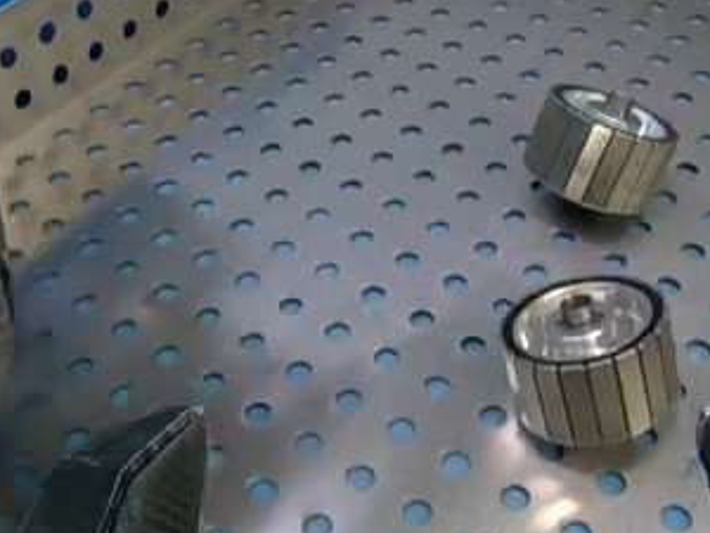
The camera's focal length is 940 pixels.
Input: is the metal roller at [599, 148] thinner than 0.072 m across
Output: Yes.
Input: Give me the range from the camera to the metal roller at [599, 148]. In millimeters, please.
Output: About 236 mm.
